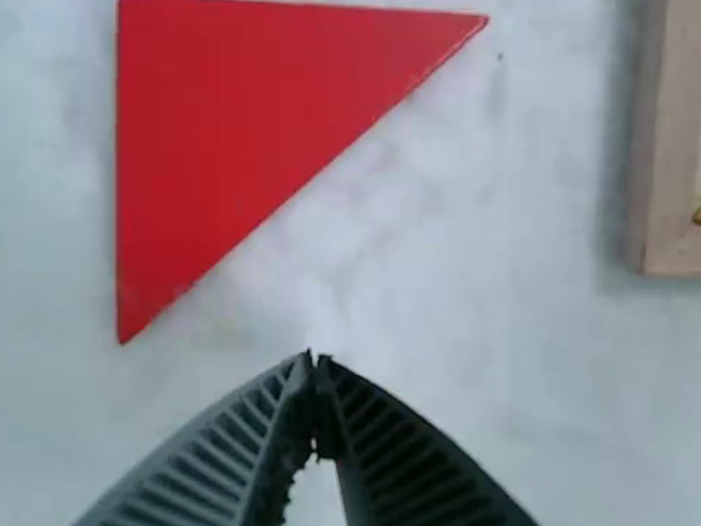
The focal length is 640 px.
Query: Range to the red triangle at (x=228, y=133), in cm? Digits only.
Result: 12.8
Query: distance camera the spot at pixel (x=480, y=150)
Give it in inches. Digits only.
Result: 5.1
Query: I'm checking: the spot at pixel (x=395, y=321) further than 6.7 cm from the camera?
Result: yes
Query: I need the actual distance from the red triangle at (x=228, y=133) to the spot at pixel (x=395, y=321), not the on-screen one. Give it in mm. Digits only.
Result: 52
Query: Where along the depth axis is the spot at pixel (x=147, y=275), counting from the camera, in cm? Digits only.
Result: 13.4
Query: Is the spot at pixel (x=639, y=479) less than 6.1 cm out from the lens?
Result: no
